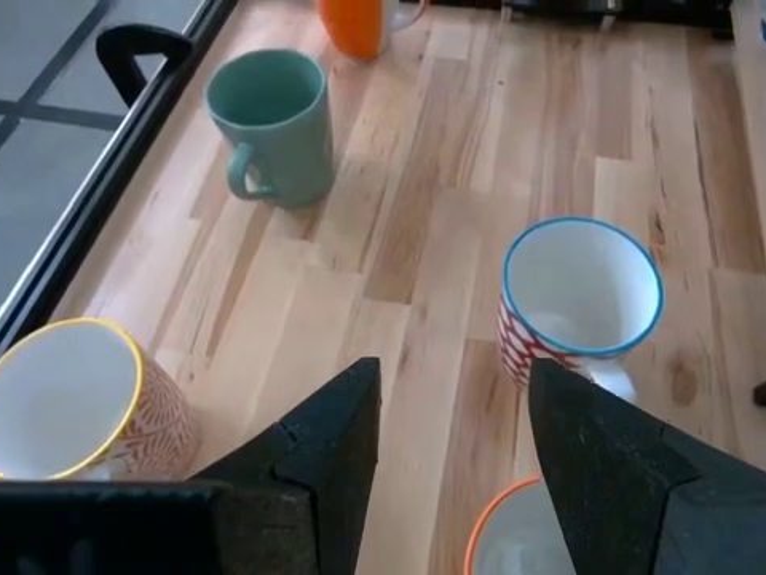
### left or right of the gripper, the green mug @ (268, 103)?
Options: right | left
left

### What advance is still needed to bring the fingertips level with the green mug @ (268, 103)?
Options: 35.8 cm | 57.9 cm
35.8 cm

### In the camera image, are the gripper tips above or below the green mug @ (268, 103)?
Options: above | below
below

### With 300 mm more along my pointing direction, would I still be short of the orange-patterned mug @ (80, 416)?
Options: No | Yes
No

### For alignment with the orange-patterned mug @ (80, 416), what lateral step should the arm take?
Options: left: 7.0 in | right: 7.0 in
left: 7.0 in

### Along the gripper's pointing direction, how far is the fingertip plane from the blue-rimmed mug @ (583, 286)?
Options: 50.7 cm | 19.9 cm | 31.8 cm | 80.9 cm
19.9 cm

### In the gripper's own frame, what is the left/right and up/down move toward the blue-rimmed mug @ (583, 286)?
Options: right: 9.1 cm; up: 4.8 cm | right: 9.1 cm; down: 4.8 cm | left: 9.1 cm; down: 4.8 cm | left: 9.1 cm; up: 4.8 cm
right: 9.1 cm; down: 4.8 cm

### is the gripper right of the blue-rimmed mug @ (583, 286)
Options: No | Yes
No

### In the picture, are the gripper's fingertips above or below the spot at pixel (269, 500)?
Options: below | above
above

